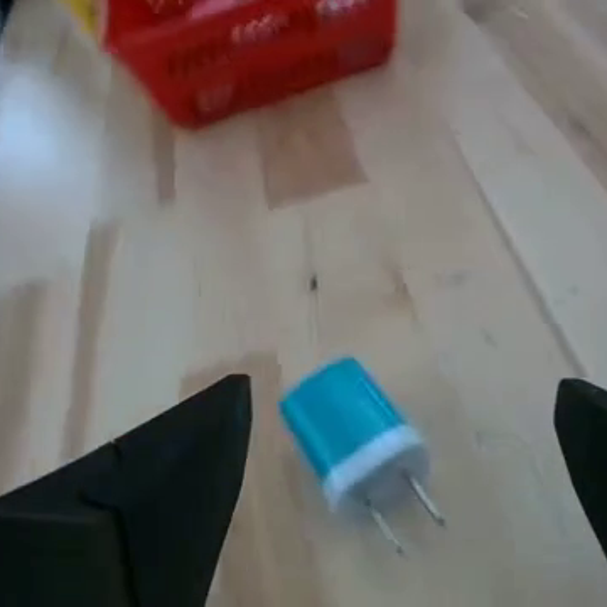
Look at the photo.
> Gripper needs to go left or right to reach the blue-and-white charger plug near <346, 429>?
left
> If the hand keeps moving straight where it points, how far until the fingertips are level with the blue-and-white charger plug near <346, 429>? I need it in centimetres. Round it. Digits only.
3
